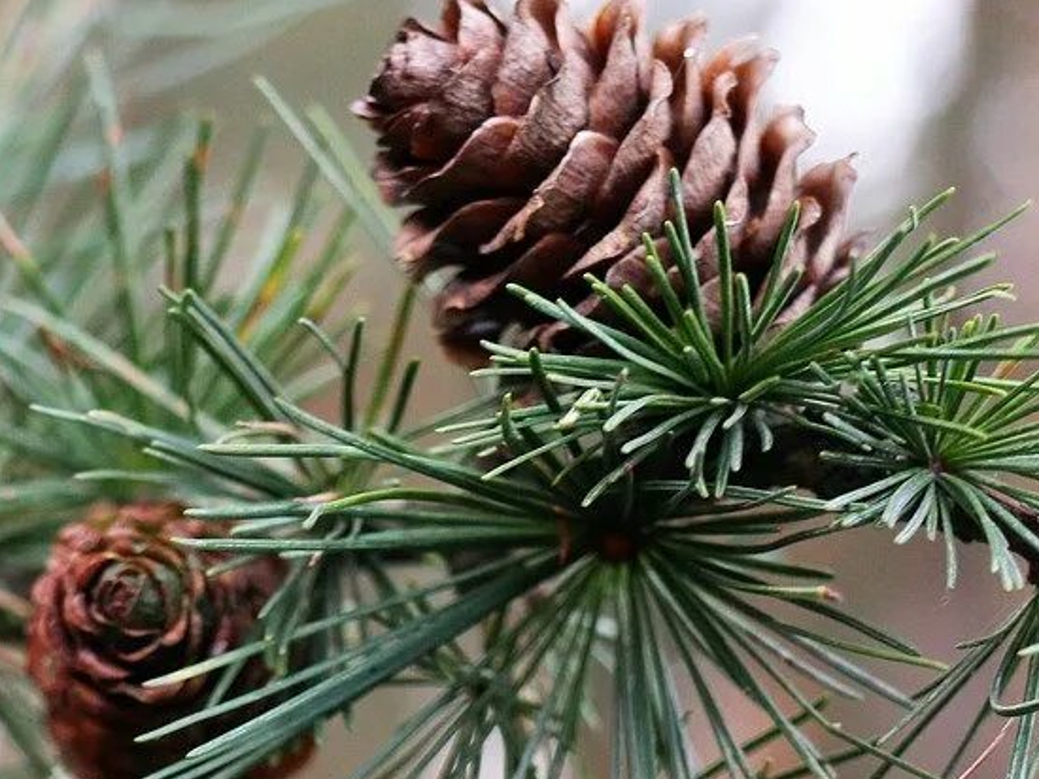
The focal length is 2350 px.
[request] What's the range from the camera to the pine cone at (586, 157)?
A) 6.9 cm
B) 13.8 cm
C) 27.5 cm
D) 3.5 cm
[reply] B
